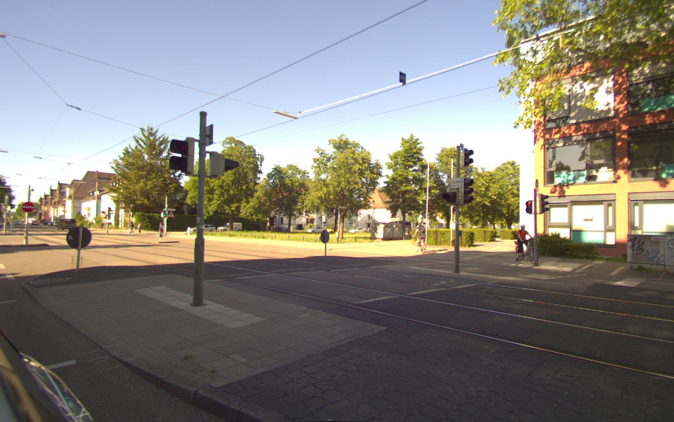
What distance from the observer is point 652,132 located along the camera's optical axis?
666 inches

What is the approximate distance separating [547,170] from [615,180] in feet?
10.7

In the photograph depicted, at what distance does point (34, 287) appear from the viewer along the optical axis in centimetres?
740

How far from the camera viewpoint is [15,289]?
756 centimetres

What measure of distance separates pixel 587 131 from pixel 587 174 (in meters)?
2.18

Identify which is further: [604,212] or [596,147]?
[596,147]

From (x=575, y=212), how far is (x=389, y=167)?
18861 mm

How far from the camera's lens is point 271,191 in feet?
159

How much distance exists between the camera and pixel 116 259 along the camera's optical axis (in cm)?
1355

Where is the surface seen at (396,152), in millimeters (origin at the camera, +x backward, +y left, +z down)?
(-37519, -6913, -5922)

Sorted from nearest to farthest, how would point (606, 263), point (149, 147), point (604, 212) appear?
point (606, 263), point (604, 212), point (149, 147)

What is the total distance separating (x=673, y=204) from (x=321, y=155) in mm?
22795

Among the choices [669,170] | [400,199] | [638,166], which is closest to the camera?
[669,170]

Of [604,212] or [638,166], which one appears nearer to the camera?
[604,212]

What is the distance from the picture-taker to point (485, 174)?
39.8 meters

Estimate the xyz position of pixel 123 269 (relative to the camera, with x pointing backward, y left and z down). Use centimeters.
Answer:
(-1012, 601, 166)

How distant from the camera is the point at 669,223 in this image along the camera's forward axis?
16.3 meters

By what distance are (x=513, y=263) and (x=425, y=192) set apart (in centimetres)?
2132

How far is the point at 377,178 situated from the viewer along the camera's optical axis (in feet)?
97.6

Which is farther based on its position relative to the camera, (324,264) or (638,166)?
(638,166)

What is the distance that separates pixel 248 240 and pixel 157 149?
35460 millimetres

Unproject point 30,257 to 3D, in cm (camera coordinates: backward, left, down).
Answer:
(-1433, 1235, 188)

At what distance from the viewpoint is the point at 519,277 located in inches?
424
